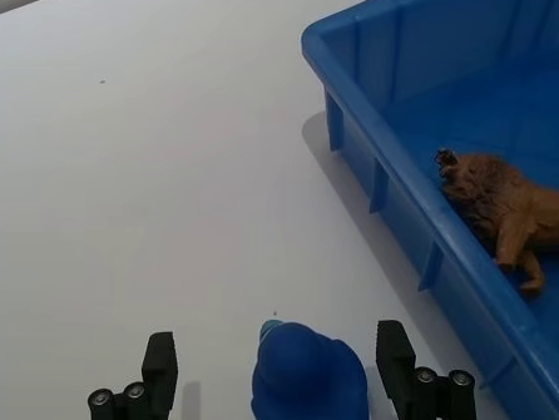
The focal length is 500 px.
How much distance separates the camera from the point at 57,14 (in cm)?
38.5

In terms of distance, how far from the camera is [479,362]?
20.3cm

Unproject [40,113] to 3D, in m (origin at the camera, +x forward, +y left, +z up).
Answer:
(0.319, 0.161, 0.065)

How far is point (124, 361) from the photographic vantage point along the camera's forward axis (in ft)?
0.737

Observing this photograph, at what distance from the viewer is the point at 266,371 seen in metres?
0.176

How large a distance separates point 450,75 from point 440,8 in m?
0.051

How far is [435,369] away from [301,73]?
0.190m

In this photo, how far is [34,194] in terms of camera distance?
28.1 centimetres

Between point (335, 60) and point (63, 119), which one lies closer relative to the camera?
point (335, 60)

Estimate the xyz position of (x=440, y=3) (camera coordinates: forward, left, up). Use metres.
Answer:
(0.237, -0.078, 0.100)

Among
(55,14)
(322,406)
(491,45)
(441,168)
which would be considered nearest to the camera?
(322,406)

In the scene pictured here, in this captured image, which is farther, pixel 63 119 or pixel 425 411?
pixel 63 119

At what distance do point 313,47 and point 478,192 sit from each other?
0.313 feet

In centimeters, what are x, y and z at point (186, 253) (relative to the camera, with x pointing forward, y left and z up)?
(25.1, 4.8, -2.2)

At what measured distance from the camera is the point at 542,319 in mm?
213

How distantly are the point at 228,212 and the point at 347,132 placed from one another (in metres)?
0.074

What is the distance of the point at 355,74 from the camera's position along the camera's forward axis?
25.0cm

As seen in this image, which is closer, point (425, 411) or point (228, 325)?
point (425, 411)

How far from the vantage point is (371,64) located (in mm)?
249

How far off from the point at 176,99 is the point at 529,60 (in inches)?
8.48

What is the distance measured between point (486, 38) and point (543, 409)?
0.191m

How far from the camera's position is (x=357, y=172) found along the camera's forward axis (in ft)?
0.843

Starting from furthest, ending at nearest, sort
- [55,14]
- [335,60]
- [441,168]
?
[55,14] → [441,168] → [335,60]
